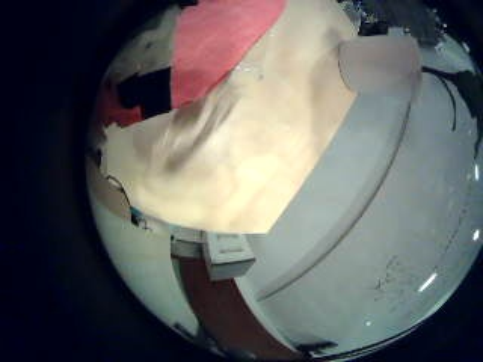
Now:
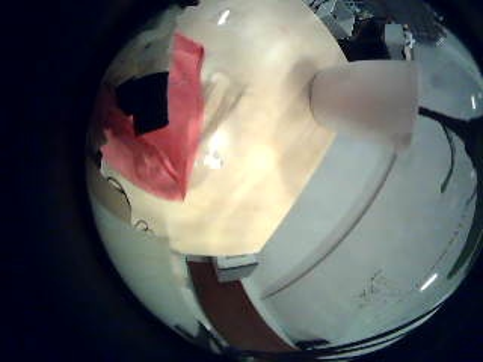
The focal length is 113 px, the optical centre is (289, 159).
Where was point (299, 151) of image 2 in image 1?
[325, 104]
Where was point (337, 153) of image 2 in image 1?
[342, 142]
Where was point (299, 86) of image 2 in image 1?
[329, 50]
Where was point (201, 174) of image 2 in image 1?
[233, 87]
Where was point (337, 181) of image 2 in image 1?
[343, 169]
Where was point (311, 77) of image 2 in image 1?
[337, 48]
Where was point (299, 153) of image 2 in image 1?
[325, 106]
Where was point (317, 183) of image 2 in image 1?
[322, 171]
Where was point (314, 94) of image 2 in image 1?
[341, 57]
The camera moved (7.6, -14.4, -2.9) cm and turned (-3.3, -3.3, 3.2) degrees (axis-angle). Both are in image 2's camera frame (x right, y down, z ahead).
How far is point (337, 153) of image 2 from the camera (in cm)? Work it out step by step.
Match in image 1: (342, 142)
Lens distortion: small
Without the rotation = (342, 142) rotated by (3.3, 3.3, -3.2) degrees = (350, 131)
Shift in y = 131 - 153 = -22 px
Pixels from centre = 131 - 159 = -28 px
Depth = (focal length · move down - pixels from centre · move ahead) / shift = (113 · (-14.4) - (-28) · (-2.9)) / (-22) = (-1627.2 - 81.2) / (-22) = -1708.4 / (-22) = 77.7 cm
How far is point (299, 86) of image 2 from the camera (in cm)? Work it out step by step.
Match in image 1: (329, 50)
Lens distortion: too large to triangulate
Estimated depth ≈ 21.3 cm
